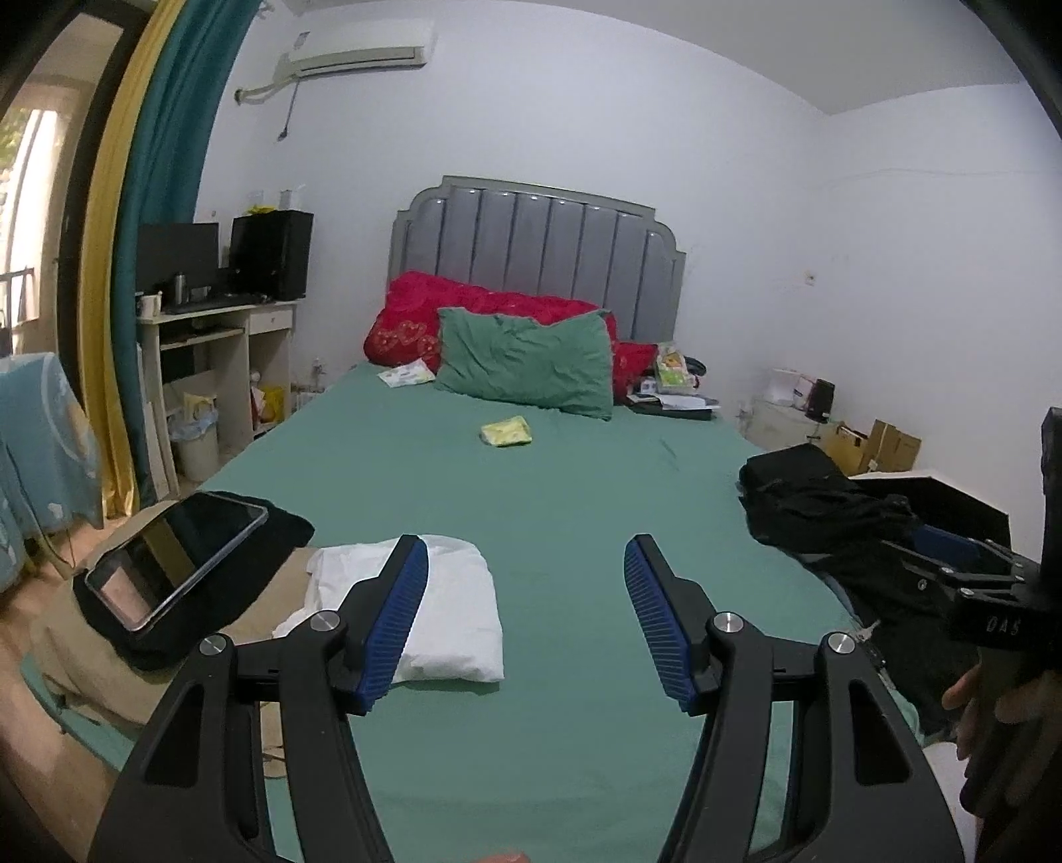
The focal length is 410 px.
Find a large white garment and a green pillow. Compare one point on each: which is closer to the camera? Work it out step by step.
Large white garment: at (455, 636), depth ≈ 38.2 cm
Green pillow: at (499, 358), depth ≈ 136.3 cm
Depths: 38.2 < 136.3
Answer: large white garment
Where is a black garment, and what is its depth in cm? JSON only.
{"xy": [241, 576], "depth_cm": 34.1}
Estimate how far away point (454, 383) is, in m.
1.38
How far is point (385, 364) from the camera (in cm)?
149.4
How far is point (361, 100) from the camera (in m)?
1.47
